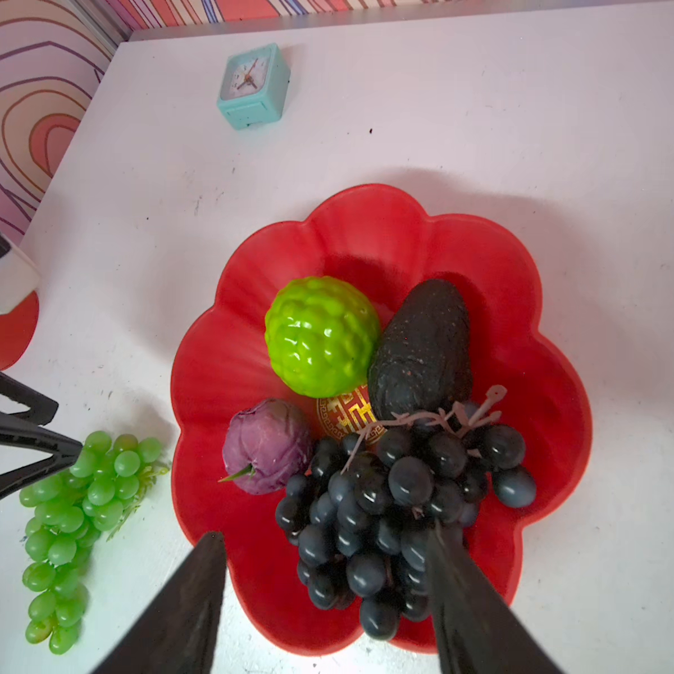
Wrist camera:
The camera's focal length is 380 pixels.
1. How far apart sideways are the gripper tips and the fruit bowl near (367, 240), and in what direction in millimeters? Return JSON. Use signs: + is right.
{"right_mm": 24}
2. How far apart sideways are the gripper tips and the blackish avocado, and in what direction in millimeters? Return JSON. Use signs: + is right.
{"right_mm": 48}
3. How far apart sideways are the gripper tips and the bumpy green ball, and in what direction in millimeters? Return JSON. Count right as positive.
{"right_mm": -7}
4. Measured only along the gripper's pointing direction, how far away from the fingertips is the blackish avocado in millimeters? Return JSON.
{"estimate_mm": 116}
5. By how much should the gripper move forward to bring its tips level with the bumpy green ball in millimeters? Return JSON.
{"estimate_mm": 146}
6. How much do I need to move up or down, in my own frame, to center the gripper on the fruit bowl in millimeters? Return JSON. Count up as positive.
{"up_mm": 24}
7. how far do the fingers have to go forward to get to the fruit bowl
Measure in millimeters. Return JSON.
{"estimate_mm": 210}
